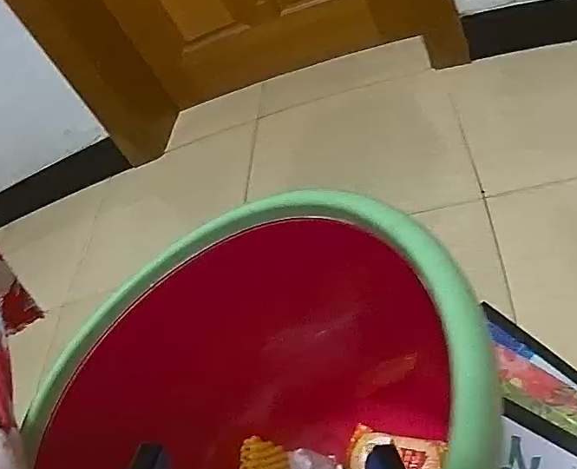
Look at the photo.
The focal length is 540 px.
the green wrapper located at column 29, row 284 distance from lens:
not in frame
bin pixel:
column 475, row 372
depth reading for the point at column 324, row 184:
1.13 metres
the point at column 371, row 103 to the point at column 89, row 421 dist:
1.11 metres
